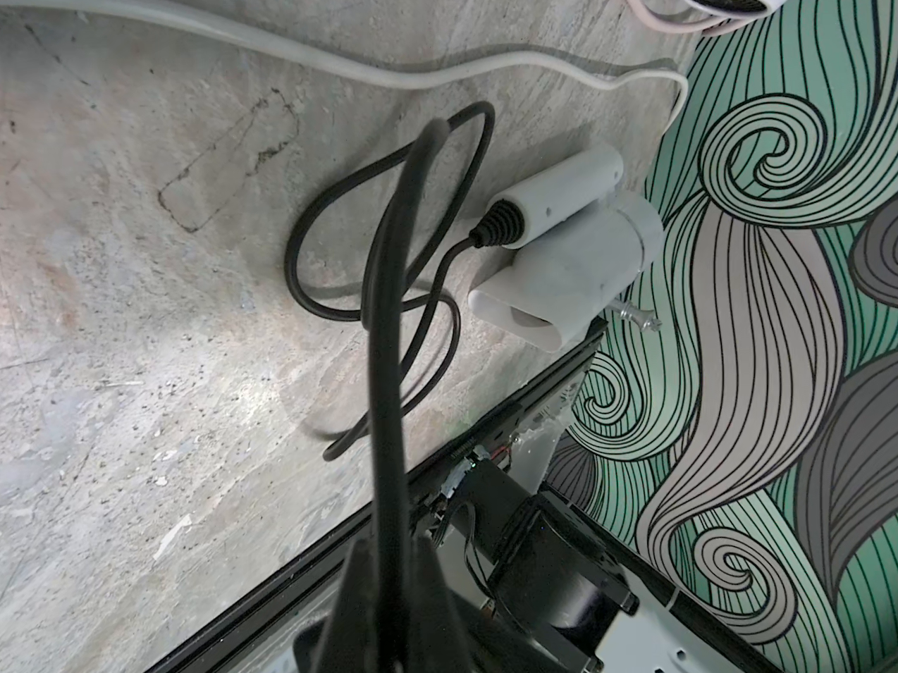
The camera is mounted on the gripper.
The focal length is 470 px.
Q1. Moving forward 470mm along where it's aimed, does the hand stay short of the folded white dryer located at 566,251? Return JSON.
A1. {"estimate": false}

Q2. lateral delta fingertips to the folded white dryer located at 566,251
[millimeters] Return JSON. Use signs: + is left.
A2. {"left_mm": -113}

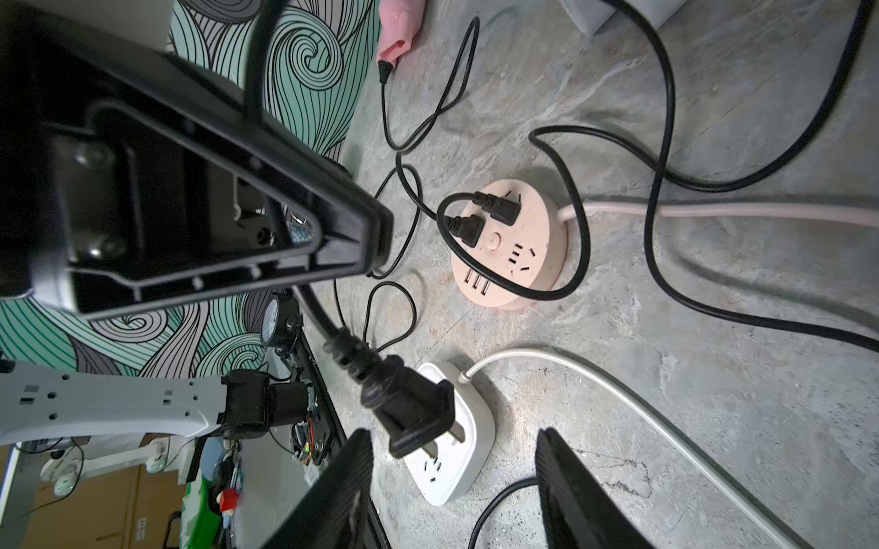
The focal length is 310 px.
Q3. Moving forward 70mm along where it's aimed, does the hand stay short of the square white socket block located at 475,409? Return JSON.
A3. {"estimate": true}

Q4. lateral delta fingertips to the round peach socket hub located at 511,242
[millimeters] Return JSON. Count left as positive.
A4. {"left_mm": -53}

